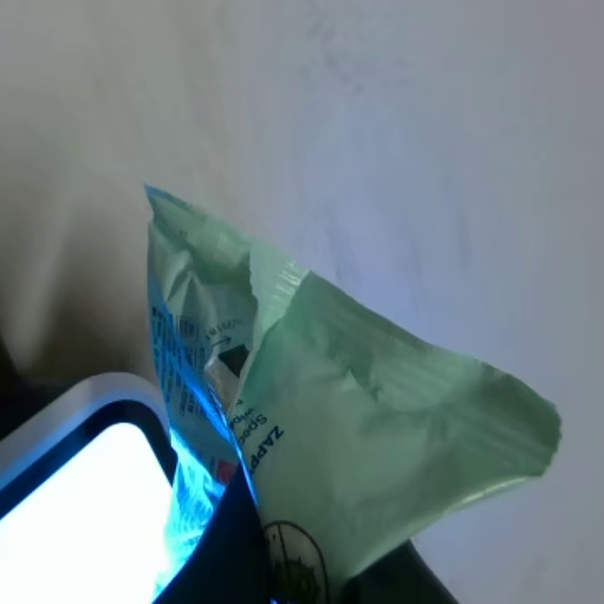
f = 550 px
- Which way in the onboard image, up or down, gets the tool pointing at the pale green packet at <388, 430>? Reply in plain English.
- Up in the wrist-cam view.
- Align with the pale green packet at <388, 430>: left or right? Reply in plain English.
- Right, as far as I can tell.
